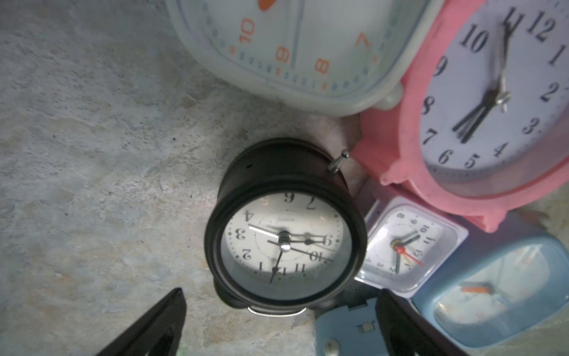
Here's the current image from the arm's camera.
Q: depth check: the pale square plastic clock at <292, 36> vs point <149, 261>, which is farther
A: point <149, 261>
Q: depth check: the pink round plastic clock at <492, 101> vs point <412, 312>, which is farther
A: the pink round plastic clock at <492, 101>
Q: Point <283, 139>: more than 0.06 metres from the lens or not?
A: yes
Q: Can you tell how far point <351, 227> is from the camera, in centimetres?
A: 10.0 centimetres
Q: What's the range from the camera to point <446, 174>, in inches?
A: 4.3 inches
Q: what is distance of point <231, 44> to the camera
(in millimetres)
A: 82 millimetres
